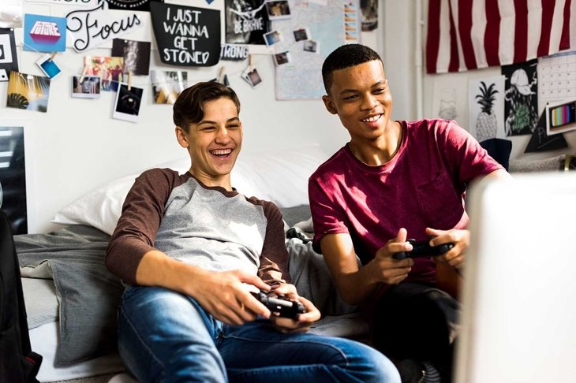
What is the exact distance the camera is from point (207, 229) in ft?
4.91

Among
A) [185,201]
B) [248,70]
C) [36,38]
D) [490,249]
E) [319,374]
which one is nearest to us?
[490,249]

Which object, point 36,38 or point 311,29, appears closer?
point 36,38

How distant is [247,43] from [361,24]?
63 cm

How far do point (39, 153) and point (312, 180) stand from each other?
1.29 meters

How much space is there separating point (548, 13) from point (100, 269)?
1.79 metres

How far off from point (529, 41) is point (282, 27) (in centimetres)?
103

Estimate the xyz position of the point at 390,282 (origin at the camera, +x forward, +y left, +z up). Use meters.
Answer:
(1.34, -0.20, -0.18)

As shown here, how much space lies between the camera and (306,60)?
2990 mm

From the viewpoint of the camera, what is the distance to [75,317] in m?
1.58

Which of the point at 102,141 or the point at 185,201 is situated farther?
the point at 102,141

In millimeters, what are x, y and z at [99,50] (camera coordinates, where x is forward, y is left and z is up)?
(2535, 709, 530)

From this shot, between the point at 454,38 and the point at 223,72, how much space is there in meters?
0.99

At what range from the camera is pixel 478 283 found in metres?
0.66

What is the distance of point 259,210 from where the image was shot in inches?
63.7

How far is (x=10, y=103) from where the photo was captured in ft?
7.83

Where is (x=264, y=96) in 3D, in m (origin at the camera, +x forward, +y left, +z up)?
(2.92, 0.10, 0.41)

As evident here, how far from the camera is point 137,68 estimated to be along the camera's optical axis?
2.61 meters

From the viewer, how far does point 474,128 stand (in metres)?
2.81

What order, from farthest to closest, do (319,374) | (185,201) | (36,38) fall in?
(36,38), (185,201), (319,374)

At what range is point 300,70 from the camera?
2.98 m

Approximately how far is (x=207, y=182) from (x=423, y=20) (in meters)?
1.80

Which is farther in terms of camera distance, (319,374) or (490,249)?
(319,374)
